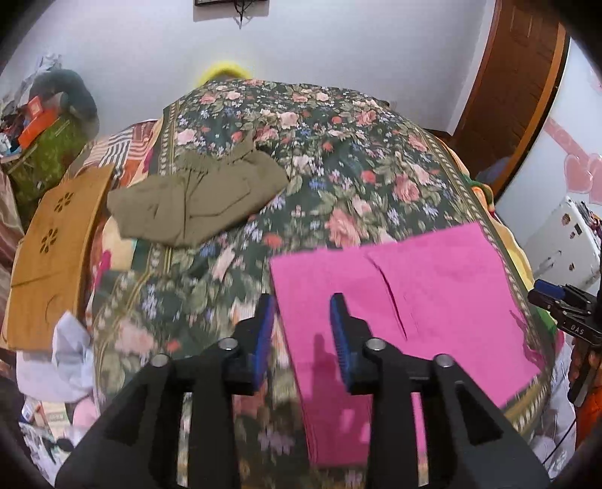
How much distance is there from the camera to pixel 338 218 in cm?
28.9

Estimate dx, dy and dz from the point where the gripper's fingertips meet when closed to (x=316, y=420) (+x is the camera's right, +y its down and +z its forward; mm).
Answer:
(10, 94, 0)

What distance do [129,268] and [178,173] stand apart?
0.223 m

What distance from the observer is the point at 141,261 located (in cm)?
28.2

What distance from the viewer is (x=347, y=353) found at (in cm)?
7.6

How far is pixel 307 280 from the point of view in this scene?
21.0 cm

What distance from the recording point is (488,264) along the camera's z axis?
0.871ft

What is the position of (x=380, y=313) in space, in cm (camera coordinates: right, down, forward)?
(7.0, 6.4, 19.3)

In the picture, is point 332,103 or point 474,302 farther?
point 332,103

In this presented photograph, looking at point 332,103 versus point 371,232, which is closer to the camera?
point 371,232

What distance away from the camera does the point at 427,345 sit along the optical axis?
6.96 inches

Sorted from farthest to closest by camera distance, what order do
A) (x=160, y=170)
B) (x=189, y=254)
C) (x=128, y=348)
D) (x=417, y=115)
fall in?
(x=417, y=115)
(x=160, y=170)
(x=189, y=254)
(x=128, y=348)

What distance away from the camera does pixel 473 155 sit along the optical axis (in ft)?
5.505

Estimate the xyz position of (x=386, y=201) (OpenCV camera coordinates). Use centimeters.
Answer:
(13.0, -6.4, 33.9)

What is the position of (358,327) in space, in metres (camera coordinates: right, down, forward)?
(0.024, 0.036, 0.091)

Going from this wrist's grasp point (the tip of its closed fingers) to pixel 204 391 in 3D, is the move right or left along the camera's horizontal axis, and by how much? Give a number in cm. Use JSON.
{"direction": "left", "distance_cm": 2.9}

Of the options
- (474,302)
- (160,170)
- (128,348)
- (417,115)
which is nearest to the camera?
(128,348)

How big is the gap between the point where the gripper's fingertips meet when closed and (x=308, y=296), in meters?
0.070

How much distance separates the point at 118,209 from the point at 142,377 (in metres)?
0.395

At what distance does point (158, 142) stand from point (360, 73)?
146.8 centimetres

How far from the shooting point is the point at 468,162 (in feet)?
5.772

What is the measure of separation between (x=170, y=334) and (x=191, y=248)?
5.70 inches

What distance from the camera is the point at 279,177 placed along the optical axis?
353 millimetres

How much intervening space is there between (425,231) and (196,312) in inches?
13.69

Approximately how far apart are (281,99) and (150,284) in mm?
572

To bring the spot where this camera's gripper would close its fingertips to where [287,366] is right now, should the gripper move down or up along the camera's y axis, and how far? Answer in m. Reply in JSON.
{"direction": "down", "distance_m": 0.069}
